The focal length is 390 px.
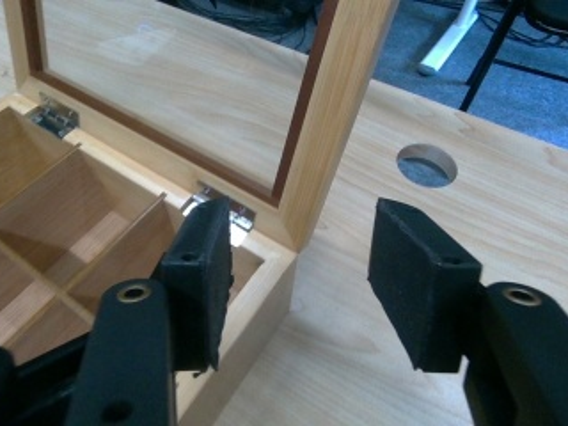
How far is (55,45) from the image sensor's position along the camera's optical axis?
9.30 inches

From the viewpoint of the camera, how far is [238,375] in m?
0.206

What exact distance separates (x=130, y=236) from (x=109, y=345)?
15.4 centimetres

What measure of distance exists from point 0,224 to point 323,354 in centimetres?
19.9

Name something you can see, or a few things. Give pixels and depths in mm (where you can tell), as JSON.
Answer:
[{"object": "desk", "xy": [426, 165], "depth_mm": 351}, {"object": "hinge", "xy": [236, 208]}]

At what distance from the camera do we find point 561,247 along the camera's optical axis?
0.944ft

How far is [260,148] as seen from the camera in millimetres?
193

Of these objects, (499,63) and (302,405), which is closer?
(302,405)

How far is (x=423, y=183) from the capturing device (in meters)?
0.339

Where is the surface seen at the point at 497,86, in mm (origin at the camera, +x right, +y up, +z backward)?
(746, 444, -1381)

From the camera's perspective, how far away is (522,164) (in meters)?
0.336

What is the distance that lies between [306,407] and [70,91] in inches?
9.34

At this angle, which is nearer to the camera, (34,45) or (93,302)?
(93,302)

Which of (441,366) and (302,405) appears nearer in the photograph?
(441,366)

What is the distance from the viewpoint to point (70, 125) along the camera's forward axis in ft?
0.779

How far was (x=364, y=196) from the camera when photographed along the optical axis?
1.012 ft

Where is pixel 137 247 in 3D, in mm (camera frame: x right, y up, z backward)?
(-81, -19, -208)

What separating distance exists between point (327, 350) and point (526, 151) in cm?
25.3
